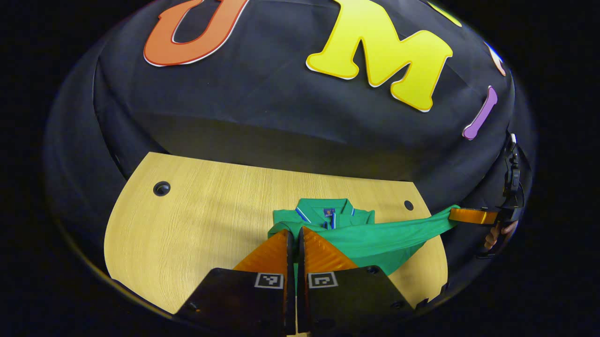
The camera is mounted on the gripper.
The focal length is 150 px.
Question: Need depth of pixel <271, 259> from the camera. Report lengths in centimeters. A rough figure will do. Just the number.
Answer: 9

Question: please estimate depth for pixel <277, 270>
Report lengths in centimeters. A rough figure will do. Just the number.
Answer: 7

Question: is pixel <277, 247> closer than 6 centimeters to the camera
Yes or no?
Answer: no

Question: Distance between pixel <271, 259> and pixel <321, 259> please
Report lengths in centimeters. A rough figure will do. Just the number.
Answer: 4

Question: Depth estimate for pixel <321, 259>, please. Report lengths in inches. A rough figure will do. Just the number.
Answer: 3

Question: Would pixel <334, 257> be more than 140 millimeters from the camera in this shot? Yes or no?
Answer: no

